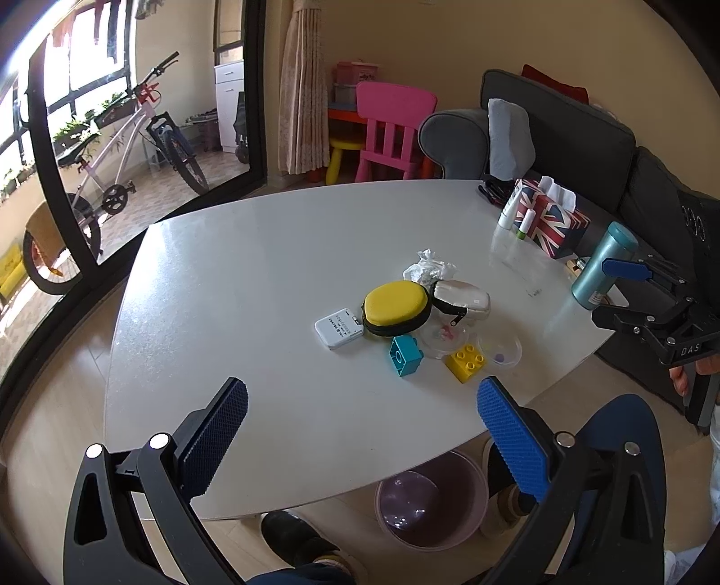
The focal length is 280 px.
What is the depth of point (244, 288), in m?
0.349
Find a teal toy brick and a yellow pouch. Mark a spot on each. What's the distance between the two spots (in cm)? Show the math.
Teal toy brick: at (406, 356), depth ≈ 26.5 cm
Yellow pouch: at (393, 309), depth ≈ 28.9 cm
Difference in the image plane ≈ 4.6 cm
Depth difference = 28.9 - 26.5 = 2.4 cm
Distance = sqrt(difference in the image plane^2 + depth difference^2) = sqrt(4.6^2 + 2.4^2) = 5.2 cm
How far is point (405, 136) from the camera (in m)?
1.060
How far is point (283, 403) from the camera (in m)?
0.254
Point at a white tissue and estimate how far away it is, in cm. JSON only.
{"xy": [558, 194], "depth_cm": 44.8}
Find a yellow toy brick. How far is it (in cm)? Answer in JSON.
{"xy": [466, 362], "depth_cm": 28.0}
